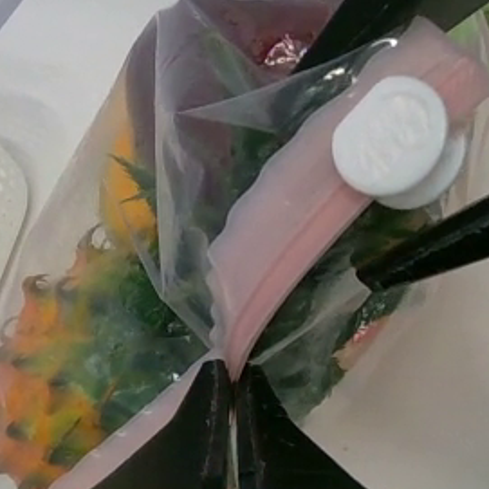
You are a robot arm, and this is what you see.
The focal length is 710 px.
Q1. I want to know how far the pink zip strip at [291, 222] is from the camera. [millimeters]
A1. roughly 103 millimeters

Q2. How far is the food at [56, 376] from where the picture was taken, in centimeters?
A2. roughly 18.6 centimeters

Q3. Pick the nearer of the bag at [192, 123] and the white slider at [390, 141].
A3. the white slider

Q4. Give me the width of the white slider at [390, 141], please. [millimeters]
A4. roughly 15 millimeters

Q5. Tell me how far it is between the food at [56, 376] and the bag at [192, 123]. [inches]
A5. roughly 3.3 inches

